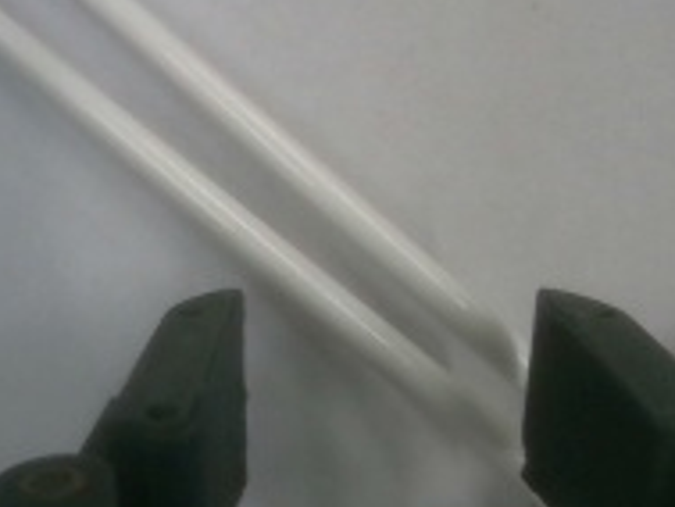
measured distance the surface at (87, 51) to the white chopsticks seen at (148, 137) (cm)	1.5
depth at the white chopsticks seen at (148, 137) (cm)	11.8
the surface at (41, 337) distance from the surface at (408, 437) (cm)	6.0
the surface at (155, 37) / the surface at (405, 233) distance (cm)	4.9
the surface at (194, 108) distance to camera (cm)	11.9
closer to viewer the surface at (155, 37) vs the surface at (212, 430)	surface at (212, 430)
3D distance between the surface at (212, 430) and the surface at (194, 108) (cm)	6.0
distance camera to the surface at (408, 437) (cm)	12.6
